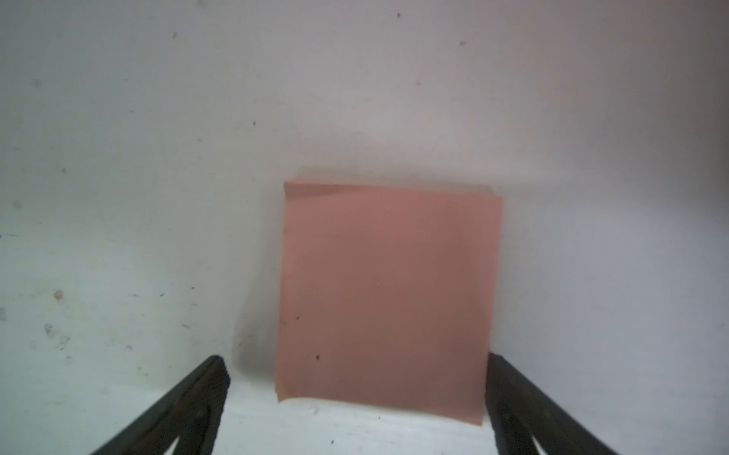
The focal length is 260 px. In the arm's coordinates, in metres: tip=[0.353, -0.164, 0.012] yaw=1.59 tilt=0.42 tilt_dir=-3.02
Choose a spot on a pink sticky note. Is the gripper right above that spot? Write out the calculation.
Pink sticky note: pixel (388, 270)
Where the gripper would land: (360, 368)
Error right in the image: about 0.010 m
Error up in the image: about 0.035 m
Image right, in the arm's axes = (cos(yaw), sin(yaw)) = (cos(1.59), sin(1.59)) = (-0.019, 1.000)
Image up, in the arm's axes = (-sin(yaw), cos(yaw)) = (-1.000, -0.019)
Move = error right * image right + error up * image up = 0.010 * (-0.019, 1.000) + 0.035 * (-1.000, -0.019) = (-0.035, 0.009) m
Goal = tip + move = (0.353, -0.164) + (-0.035, 0.009) = (0.318, -0.155) m
Distance to move = sqrt((-0.035)^2 + 0.009^2) = 0.036 m
Lined up (within 0.02 m)? 0.036 >= 0.02, so no
